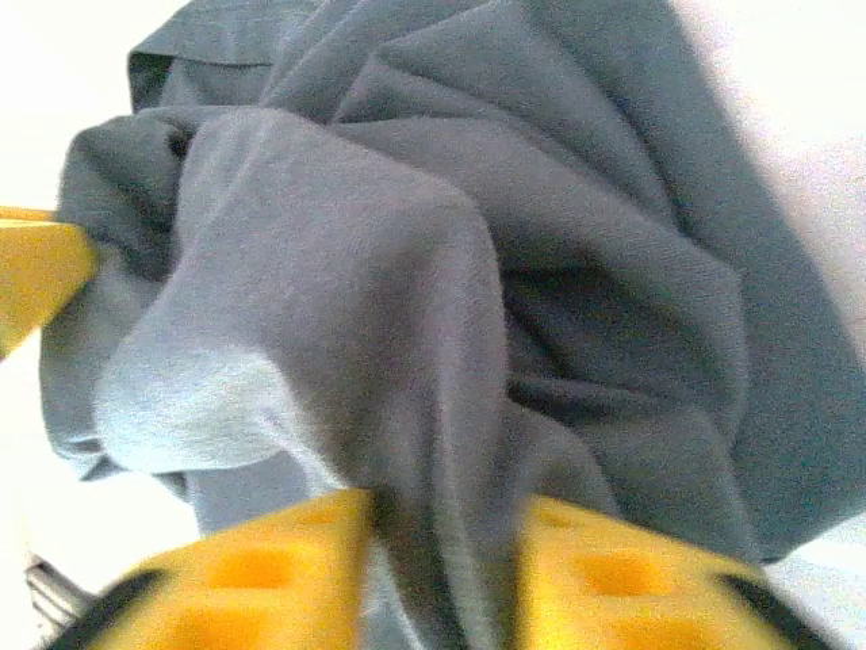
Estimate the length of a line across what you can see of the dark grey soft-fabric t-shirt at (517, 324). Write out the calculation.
True size ~ 21.3 cm
Edge pixels: (52, 324), (839, 324)
Size in pixels = 839 - 52 = 787 px
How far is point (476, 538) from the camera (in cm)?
8.1
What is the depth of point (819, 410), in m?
0.117
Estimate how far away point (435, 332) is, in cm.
9.2
